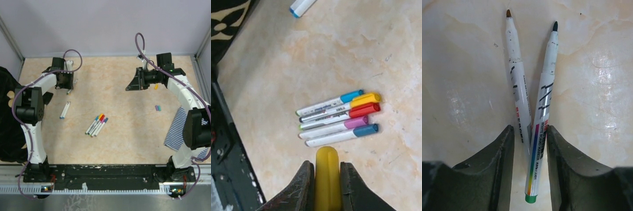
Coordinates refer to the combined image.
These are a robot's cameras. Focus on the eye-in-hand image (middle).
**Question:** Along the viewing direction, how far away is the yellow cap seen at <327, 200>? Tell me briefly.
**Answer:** 116 mm.

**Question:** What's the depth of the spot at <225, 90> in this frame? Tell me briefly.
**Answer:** The camera is 647 mm from the spot at <225, 90>.

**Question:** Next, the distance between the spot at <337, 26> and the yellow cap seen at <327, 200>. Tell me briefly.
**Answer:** I get 353 mm.

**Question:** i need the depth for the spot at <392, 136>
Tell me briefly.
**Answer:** 345 mm, roughly.

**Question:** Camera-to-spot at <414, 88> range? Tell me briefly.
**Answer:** Somewhere near 334 mm.

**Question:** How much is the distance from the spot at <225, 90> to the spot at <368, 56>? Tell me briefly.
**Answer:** Roughly 366 mm in a straight line.

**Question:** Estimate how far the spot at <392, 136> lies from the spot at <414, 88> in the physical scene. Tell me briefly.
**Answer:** Roughly 60 mm in a straight line.

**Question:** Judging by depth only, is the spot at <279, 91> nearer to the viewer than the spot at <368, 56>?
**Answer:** No.

